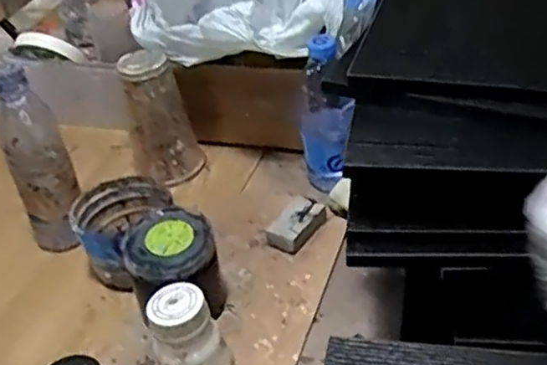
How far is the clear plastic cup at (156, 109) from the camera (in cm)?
82.5
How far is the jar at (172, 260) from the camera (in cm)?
63.9
